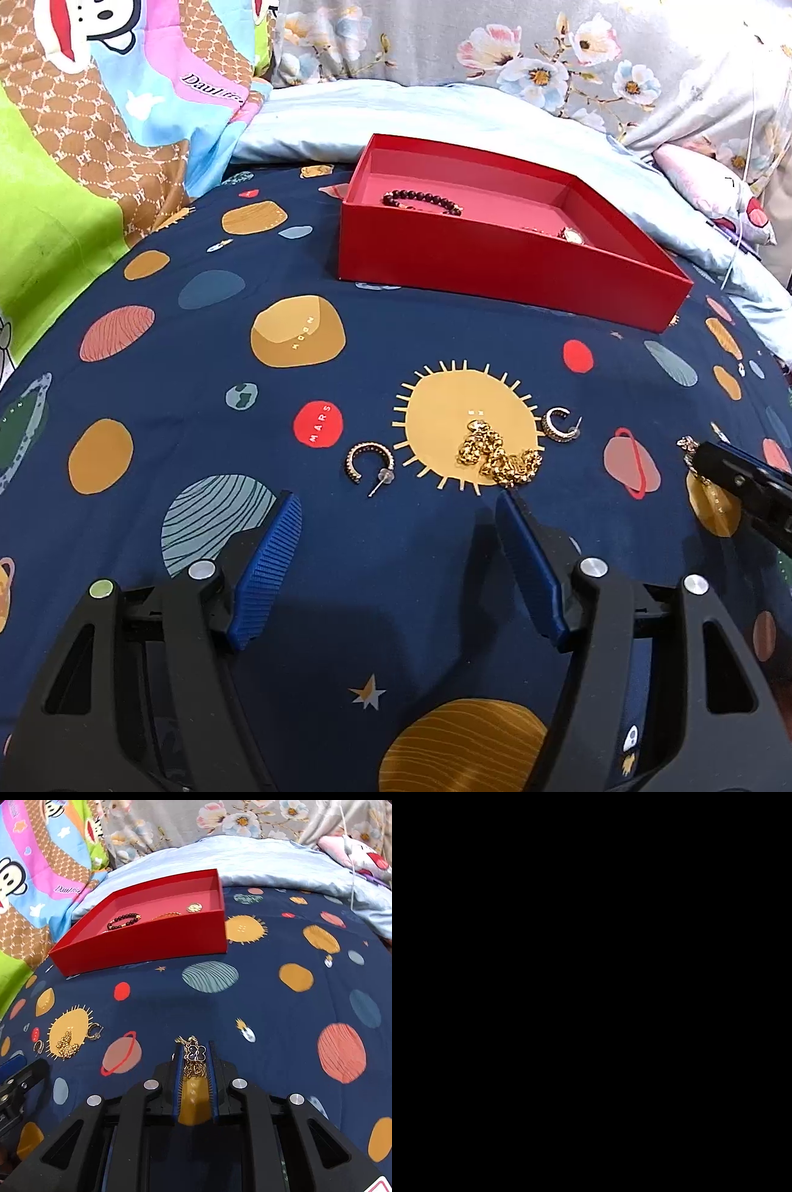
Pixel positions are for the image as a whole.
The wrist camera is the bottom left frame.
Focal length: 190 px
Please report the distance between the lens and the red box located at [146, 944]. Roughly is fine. 7 in
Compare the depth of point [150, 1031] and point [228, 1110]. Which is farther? Point [150, 1031]
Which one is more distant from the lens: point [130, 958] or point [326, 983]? Point [130, 958]
